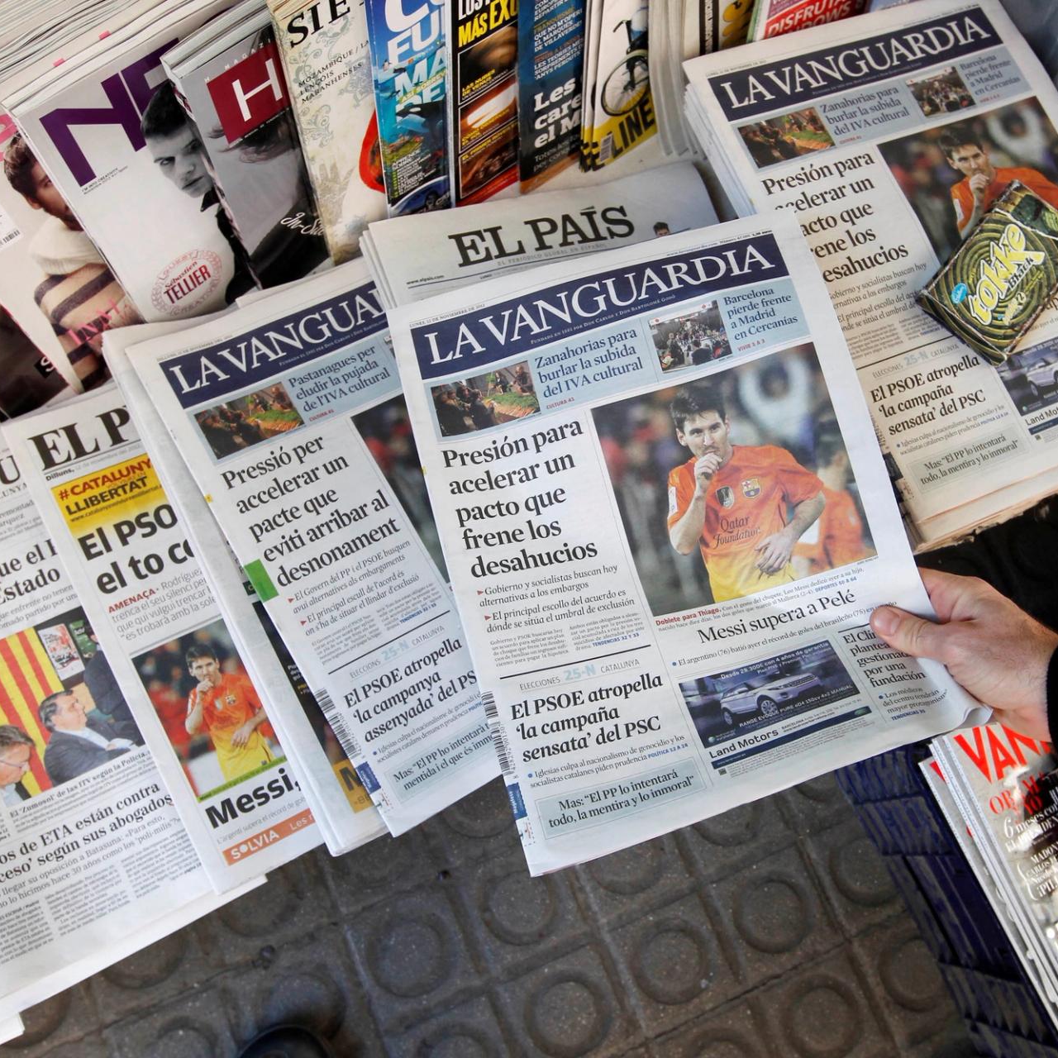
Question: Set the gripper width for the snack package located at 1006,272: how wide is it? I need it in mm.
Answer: 77 millimeters

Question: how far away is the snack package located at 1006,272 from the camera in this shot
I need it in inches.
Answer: 33.4 inches

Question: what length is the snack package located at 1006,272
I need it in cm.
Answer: 12.0 centimeters

